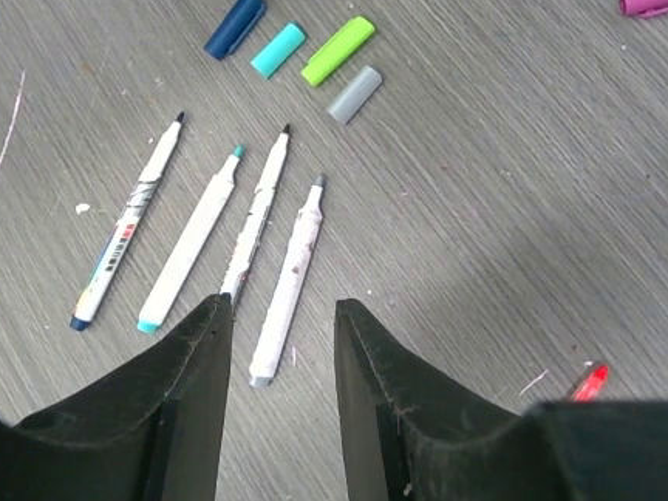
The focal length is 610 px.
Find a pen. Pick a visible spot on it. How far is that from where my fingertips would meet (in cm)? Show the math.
Where the fingertips would meet: at (281, 310), depth ≈ 14.9 cm
Pen: at (135, 207), depth ≈ 33.2 cm
Forward = object depth − fingertip depth = 33.2 − 14.9 = 18.3 cm
Right of the fingertips ≈ -8.3 cm
Down from the fingertips ≈ -3.4 cm
Total distance = √(forward² + right² + down²) = √(18.3² + (-8.3)² + (-3.4)²) = 20.4 cm
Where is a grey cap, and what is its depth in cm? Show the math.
Position in the image: (368, 79)
Edges: (335, 118), (376, 69)
Span in pixels = √((376 − 335)² + (118 − 69)²) = 64 px
Physical span ≈ 3.1 cm
Distance = focal length × physical span / span in pixels = 610 × 3.1 / 64 = 29.5 cm
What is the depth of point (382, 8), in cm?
30.9
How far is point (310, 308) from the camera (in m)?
0.309
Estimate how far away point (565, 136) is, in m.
0.280
